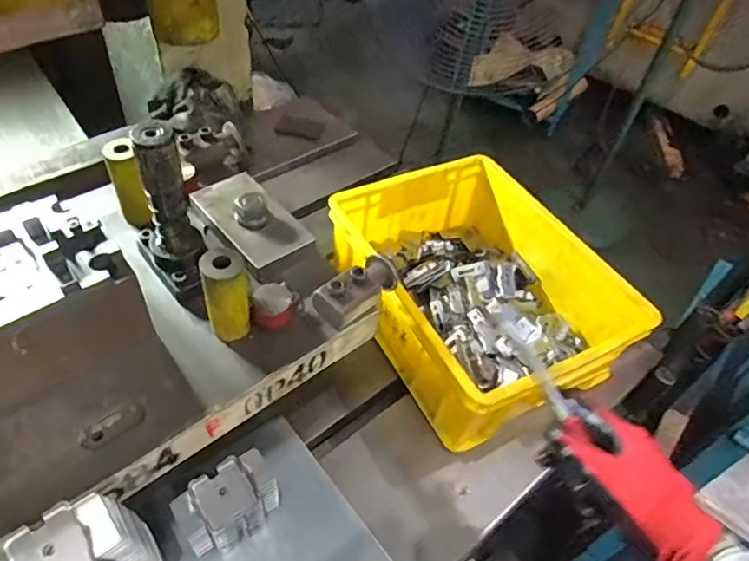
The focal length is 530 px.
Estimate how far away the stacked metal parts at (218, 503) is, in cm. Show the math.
Edge pixels: (184, 539), (276, 479)
Real size ≈ 10.8 cm
Apparent size = √((276 − 184)² + (539 − 479)²) = 110 px
Distance = focal length × real size ÷ apparent size = 530 × 10.8 ÷ 110 = 52.0 cm
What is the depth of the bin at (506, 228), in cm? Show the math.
Edge pixels: (345, 190), (477, 447)
Real size ≈ 37.3 cm
Apparent size = √((477 − 345)² + (447 − 190)²) = 289 px
Distance = focal length × real size ÷ apparent size = 530 × 37.3 ÷ 289 = 68.4 cm
